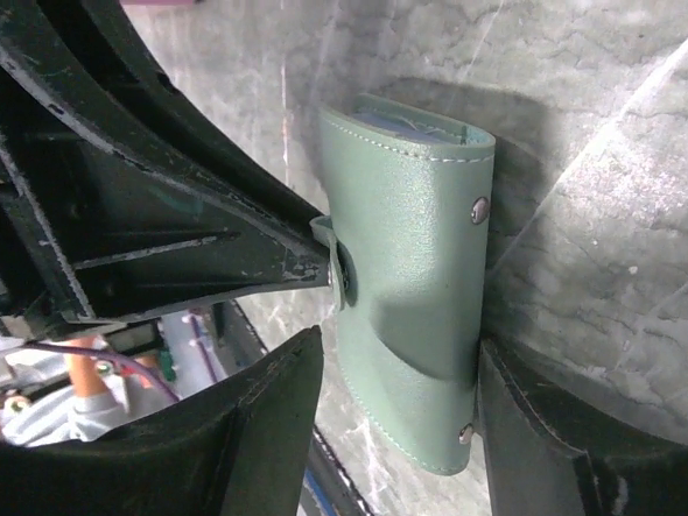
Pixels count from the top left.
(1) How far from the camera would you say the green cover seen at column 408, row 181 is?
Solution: 120 millimeters
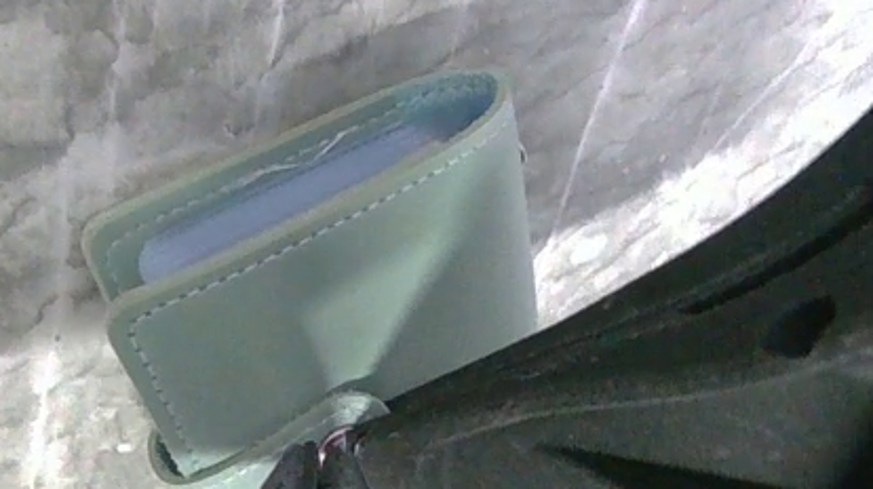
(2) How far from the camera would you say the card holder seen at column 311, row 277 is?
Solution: 140 millimeters
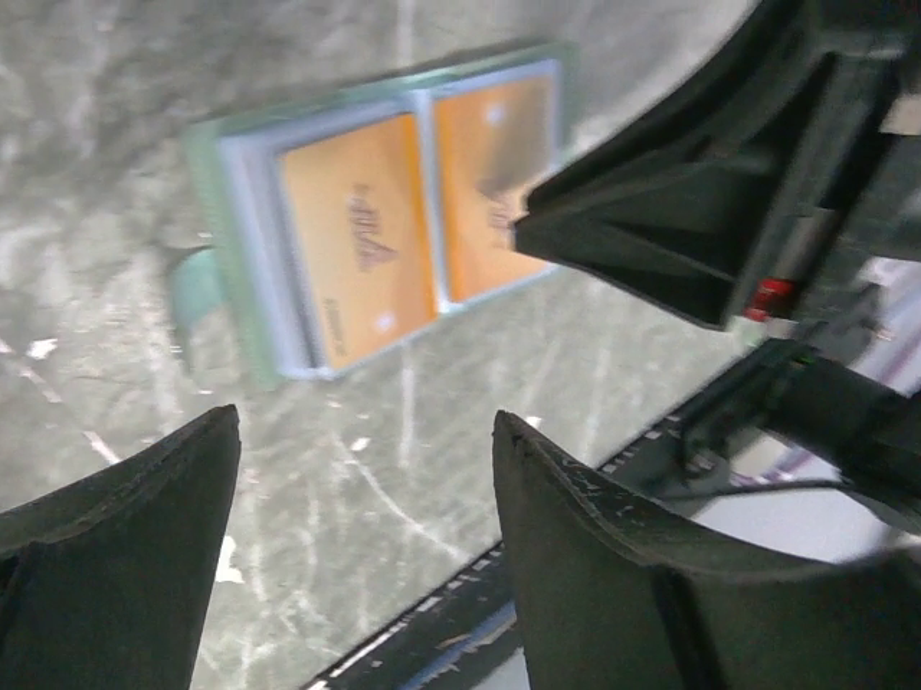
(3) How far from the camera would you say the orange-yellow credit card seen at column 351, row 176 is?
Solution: 219 millimeters
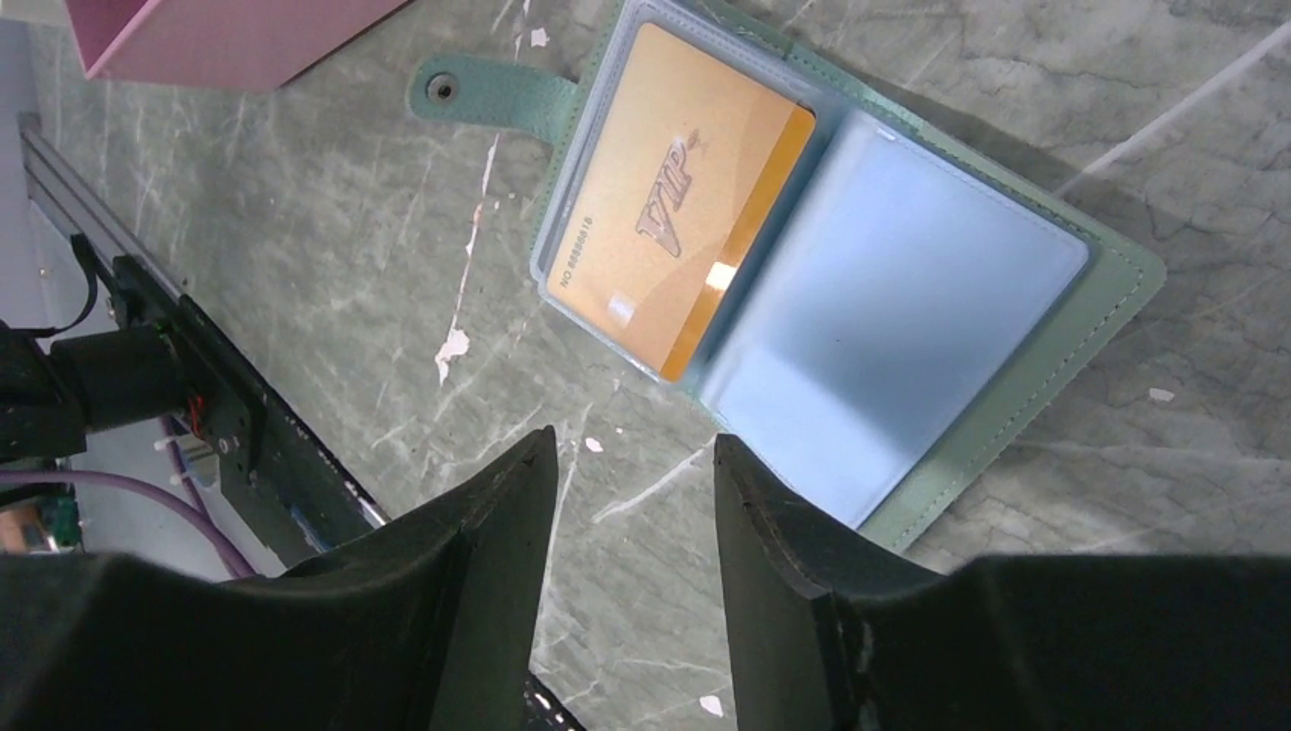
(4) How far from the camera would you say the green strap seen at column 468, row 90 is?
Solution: 207 millimeters
